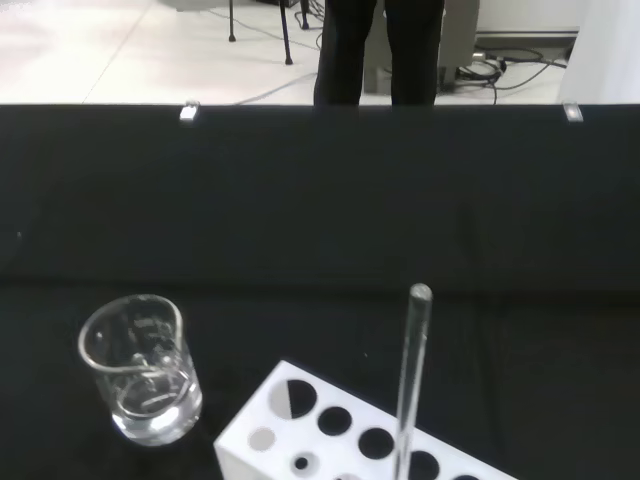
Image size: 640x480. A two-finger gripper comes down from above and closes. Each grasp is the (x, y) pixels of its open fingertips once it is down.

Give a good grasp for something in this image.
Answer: [[73, 380], [199, 330]]

